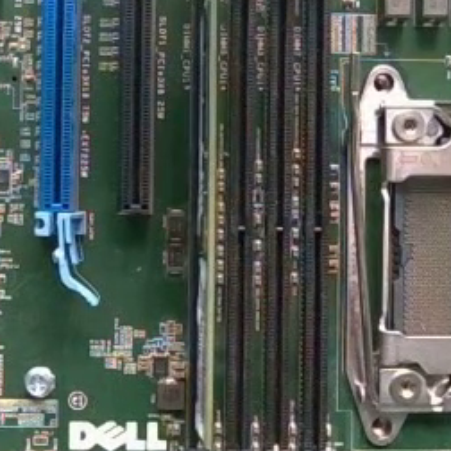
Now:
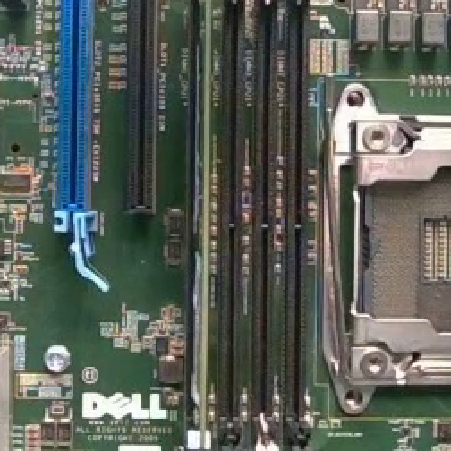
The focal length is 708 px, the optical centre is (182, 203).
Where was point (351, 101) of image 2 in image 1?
[379, 84]
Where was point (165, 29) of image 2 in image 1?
[164, 2]
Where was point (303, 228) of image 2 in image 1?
[324, 231]
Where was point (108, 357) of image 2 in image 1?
[98, 379]
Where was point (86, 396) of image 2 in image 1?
[73, 425]
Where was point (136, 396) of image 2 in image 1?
[131, 425]
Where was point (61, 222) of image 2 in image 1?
[43, 225]
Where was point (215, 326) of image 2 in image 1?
[222, 344]
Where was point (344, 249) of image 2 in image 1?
[371, 255]
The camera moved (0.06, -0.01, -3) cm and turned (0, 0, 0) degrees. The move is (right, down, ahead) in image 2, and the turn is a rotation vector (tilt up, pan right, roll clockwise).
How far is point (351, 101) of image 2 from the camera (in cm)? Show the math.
Same point in image 1: (379, 84)
Lens distortion: small
With the camera's turn undone = (379, 84) rotated by (0, 0, 0) degrees = (379, 84)
Disparity in x = 379 - 351 = 28 px
Pixels from centre = 379 - 182 = 197 px
Depth = (focal length * move right - pixels from centre * move ahead) / disparity = (708 * 0.06 - 197 * (-3)) / 28 = (42.48 - (-591)) / 28 = 633.48 / 28 = 22.6 cm
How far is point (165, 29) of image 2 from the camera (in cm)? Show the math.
Same point in image 1: (164, 2)
Lens distortion: small
With the camera's turn undone = (164, 2) rotated by (0, 0, 0) degrees = (164, 2)
Disparity in y = 2 - 29 = -27 px
Pixels from centre = 2 - 203 = -201 px
Depth = (focal length * move down - pixels from centre * move ahead) / disparity = (708 * (-0.01) - (-201) * (-3)) / (-27) = (-7.08 - 603) / (-27) = -610.08 / (-27) = 22.6 cm
